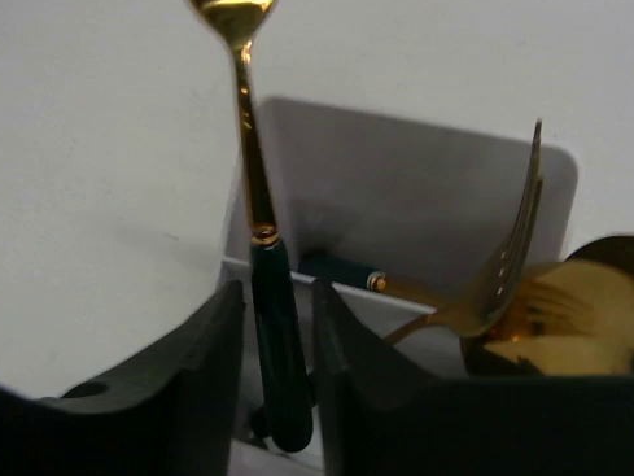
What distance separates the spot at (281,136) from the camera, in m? Roughly 0.163 m.
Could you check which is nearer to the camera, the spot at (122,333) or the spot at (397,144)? I'd say the spot at (397,144).
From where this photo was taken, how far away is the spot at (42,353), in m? About 0.266 m from the camera.
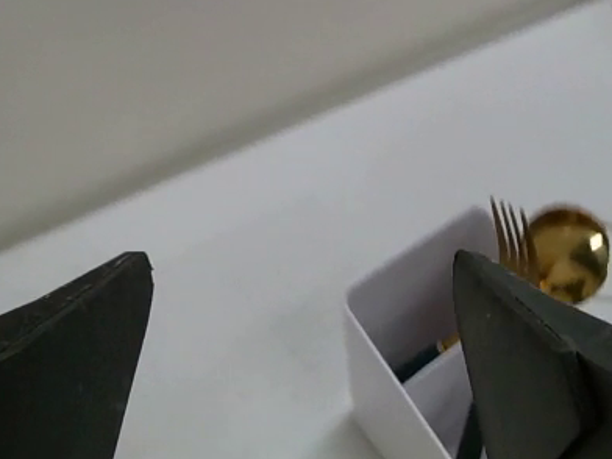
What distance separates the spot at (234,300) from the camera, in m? Roughly 0.450 m.
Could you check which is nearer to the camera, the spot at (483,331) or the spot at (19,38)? I'd say the spot at (483,331).
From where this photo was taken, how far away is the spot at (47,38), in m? About 0.404 m from the camera.
